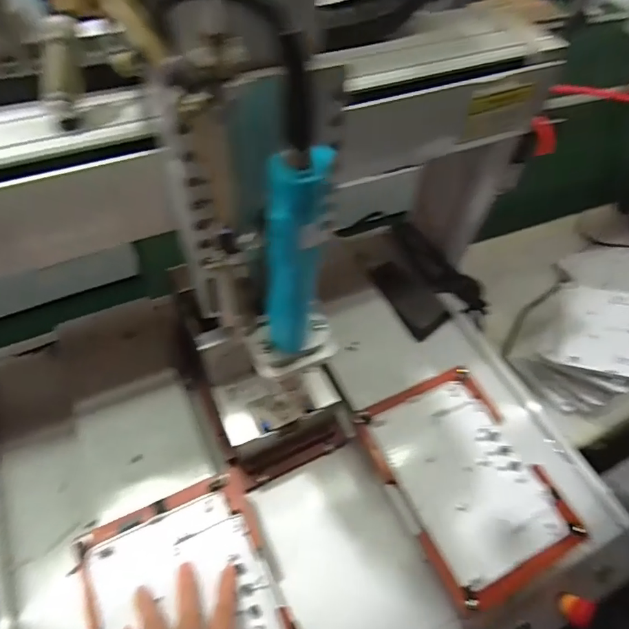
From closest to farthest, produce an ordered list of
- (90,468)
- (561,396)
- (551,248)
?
(90,468) → (561,396) → (551,248)

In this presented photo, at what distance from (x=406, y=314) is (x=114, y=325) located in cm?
40.1

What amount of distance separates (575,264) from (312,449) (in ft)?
2.309

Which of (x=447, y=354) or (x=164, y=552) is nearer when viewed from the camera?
(x=164, y=552)

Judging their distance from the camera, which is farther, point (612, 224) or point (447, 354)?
point (612, 224)

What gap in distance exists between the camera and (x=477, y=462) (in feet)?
1.699

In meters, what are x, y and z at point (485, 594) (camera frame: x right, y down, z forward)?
(0.159, 0.260, 0.438)

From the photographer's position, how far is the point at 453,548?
458 millimetres

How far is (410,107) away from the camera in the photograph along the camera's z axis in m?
0.826

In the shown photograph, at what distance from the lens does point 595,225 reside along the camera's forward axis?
96.8 cm

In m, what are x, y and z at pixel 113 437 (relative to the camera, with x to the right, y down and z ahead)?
(-0.229, 0.140, 0.538)

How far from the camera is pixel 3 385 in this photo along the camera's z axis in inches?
23.32

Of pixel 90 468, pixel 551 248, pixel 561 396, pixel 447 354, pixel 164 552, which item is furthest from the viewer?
pixel 551 248

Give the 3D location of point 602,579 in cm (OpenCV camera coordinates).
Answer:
(32.4, 29.8, 53.0)

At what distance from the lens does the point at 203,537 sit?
453 mm

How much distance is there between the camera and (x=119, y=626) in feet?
1.331

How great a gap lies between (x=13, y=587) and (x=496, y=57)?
2.331 feet

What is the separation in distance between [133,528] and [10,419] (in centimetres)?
25.7

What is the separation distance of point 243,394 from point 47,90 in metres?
0.330

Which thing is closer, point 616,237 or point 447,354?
point 447,354

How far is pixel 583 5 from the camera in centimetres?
165.6

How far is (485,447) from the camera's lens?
1.727 feet

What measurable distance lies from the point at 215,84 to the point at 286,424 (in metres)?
0.374
